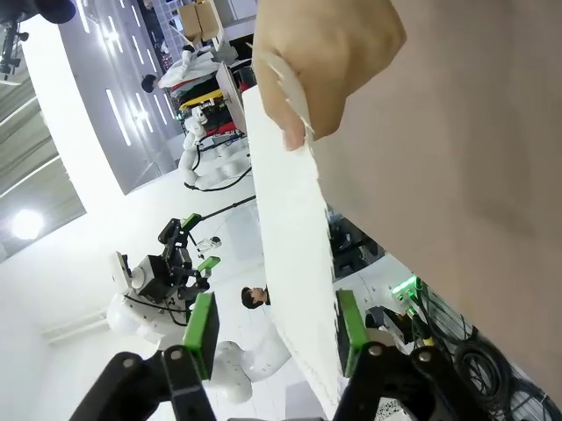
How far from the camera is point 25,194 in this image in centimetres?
301.3

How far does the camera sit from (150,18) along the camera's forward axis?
163.65 inches

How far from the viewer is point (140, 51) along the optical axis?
14.215 feet

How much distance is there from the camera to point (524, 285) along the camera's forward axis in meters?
0.25

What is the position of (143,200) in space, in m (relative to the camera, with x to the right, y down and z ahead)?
(-1.424, -0.174, 3.074)

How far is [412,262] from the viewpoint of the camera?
519 mm

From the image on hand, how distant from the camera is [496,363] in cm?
51.8

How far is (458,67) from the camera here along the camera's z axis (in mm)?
235

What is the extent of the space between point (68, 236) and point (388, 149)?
3.58 metres

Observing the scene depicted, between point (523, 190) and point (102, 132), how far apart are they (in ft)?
12.68

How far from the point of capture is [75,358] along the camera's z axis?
287.1 centimetres

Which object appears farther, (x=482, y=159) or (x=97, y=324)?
(x=97, y=324)

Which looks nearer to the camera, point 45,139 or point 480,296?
point 480,296

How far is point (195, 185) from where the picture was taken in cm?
241.6

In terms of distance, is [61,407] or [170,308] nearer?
[170,308]

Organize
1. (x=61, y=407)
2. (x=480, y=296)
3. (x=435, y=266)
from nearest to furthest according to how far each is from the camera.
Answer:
(x=480, y=296), (x=435, y=266), (x=61, y=407)

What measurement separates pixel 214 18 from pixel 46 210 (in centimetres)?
316.1

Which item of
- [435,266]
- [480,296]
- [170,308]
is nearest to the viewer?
[480,296]

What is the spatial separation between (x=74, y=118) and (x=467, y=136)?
3758mm

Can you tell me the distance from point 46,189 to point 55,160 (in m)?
0.38

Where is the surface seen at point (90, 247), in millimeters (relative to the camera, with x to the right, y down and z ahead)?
(-2097, 334, 3062)

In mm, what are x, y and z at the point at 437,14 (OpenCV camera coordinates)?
(140, -183, 223)

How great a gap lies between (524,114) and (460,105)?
0.08 metres
